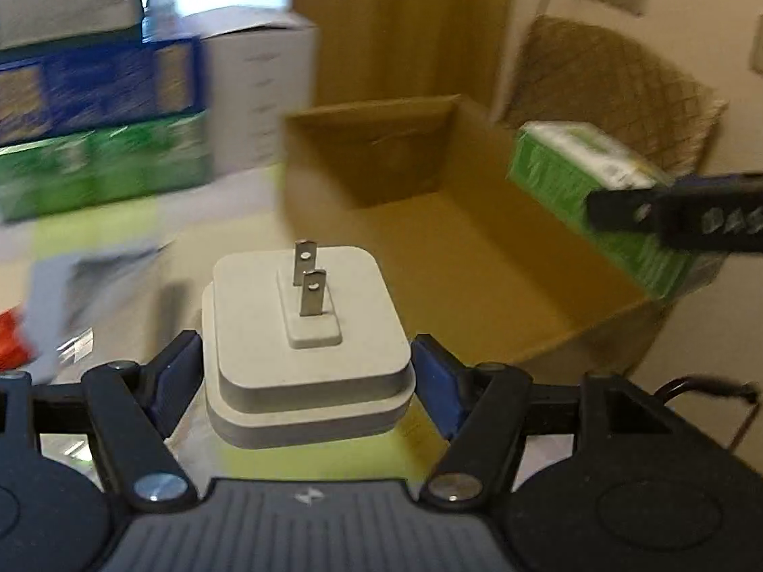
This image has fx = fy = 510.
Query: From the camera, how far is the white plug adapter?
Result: 130 mm
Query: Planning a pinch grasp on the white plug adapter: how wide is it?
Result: 55 mm
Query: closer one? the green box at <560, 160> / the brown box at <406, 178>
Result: The green box
